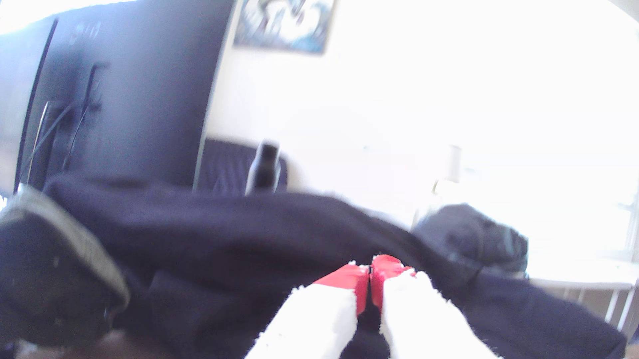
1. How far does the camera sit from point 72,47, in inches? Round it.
37 in
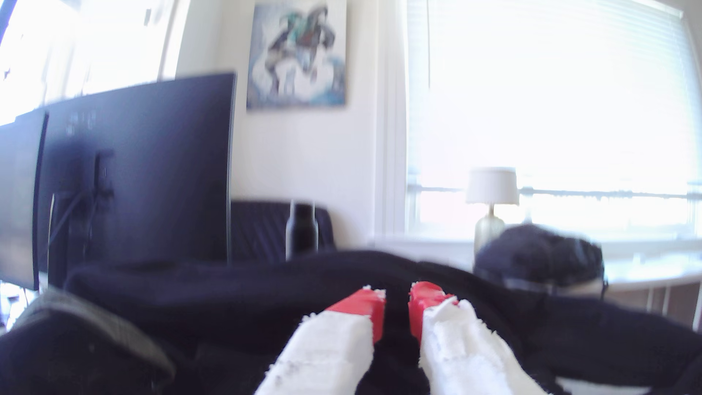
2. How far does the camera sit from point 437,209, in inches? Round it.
76 in
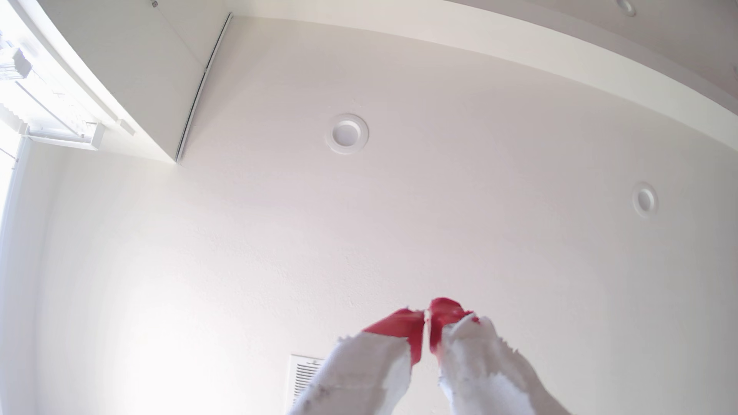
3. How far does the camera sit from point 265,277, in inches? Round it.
63 in
